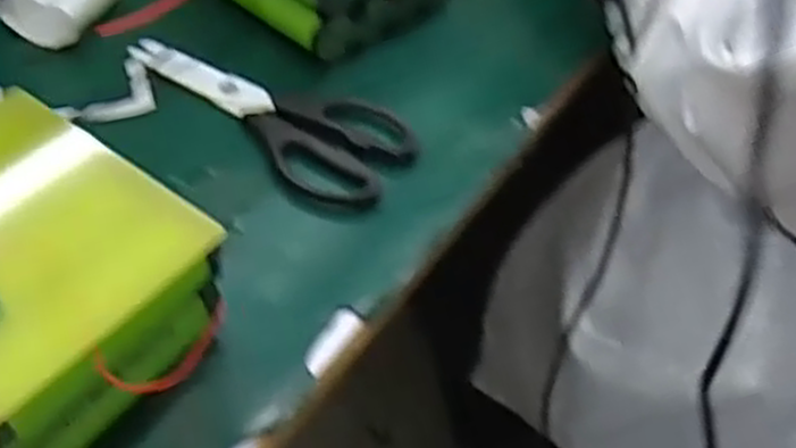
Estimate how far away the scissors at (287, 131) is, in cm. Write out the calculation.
Edge pixels: (131, 63), (417, 149)
Actual span parallel to the image plane: about 18.2 cm
Span in the image = sqrt((417 - 131)^2 + (149 - 63)^2) = 299 px
Focal length: about 900 px
Distance = focal length * actual span / span in the image = 900 * 18.2 / 299 = 54.8 cm
